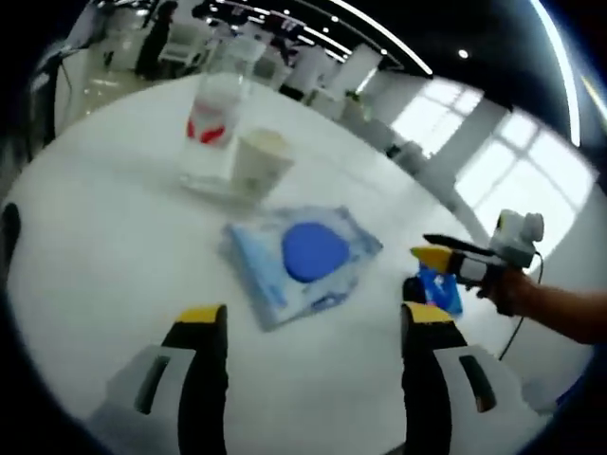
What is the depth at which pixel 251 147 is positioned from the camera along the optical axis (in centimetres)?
18.6

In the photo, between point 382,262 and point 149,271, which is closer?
point 149,271

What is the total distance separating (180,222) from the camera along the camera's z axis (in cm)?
17.5

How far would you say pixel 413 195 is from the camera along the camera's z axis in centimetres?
84.6

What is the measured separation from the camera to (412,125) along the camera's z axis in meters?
3.534

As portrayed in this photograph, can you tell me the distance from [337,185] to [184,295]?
0.369 metres

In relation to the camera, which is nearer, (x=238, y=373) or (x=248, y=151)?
(x=238, y=373)

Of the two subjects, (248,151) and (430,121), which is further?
(430,121)

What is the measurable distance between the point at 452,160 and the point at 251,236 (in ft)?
10.899

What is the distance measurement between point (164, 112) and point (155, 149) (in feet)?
0.478

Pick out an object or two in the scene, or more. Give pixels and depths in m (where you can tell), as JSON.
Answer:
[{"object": "large white round table", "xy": [85, 246]}, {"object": "paper cup", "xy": [261, 163], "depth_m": 0.198}, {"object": "blue packet", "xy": [441, 289], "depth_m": 0.297}, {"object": "clear plastic bottle", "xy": [213, 118]}]

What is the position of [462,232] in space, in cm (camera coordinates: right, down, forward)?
(116.4, 8.3, 124.3)

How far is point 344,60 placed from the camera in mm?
4248

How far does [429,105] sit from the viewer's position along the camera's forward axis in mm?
3169

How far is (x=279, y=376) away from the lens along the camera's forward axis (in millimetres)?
130

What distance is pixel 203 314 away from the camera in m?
0.087

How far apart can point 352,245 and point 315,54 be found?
8.918 feet

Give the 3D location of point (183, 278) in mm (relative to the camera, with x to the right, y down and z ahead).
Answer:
(-111, 49, 143)
